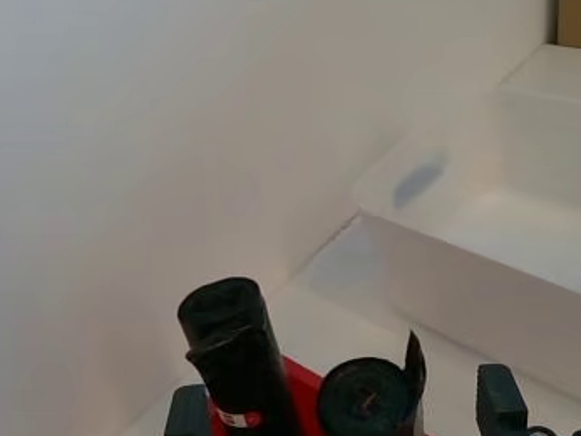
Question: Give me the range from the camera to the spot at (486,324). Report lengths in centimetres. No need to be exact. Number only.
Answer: 47

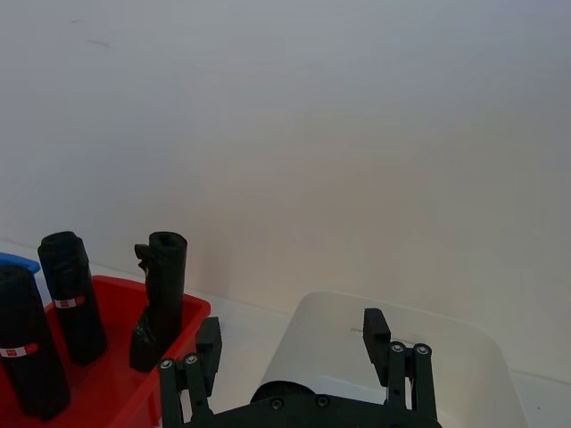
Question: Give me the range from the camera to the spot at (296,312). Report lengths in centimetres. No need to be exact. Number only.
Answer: 36

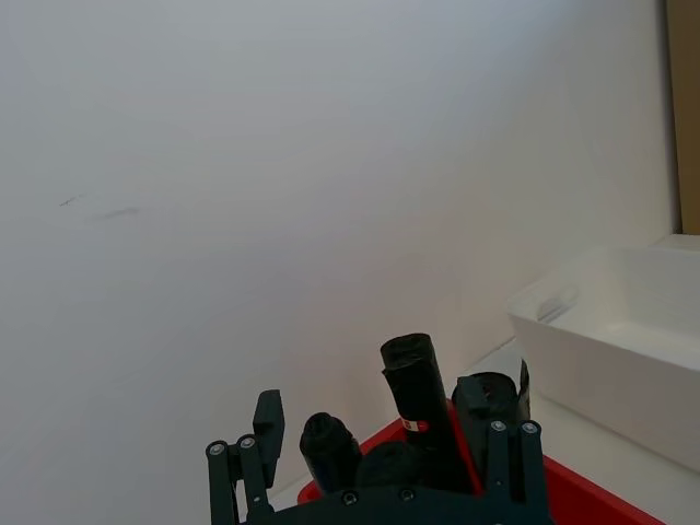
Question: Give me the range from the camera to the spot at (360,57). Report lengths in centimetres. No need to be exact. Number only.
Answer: 49

